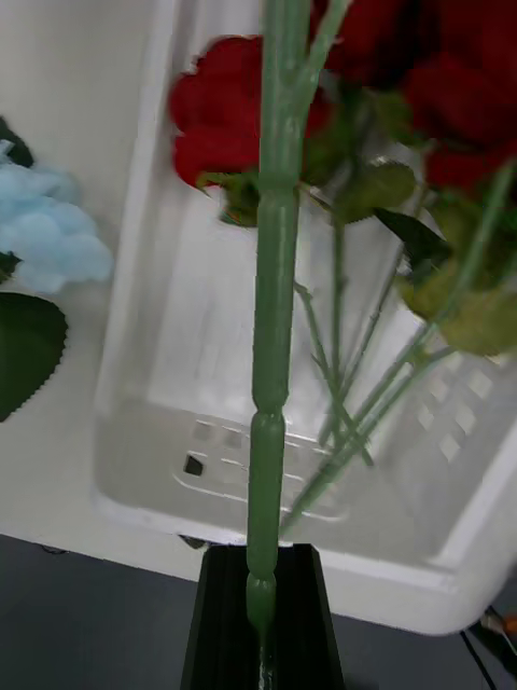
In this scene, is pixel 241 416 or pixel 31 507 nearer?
pixel 241 416

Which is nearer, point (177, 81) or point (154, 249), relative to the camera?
point (177, 81)

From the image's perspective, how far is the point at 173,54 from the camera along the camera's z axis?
0.25 meters

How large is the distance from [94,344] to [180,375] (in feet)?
0.25

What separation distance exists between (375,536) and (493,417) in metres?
0.11

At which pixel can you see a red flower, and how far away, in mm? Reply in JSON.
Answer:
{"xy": [229, 118], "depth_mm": 221}

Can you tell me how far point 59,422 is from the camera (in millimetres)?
379

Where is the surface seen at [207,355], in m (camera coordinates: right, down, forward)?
(-0.037, 0.007, 0.345)

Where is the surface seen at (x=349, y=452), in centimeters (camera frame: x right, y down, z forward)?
(8.2, 9.0, 36.0)

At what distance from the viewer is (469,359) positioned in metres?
0.29

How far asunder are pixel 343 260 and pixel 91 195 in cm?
19.2

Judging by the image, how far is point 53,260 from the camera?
28.7 cm

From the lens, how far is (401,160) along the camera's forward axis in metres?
0.29

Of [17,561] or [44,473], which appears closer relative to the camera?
[44,473]

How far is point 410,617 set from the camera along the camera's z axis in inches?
18.17

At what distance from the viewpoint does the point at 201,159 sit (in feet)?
0.79

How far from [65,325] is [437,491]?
11.78 inches

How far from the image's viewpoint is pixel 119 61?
10.98 inches
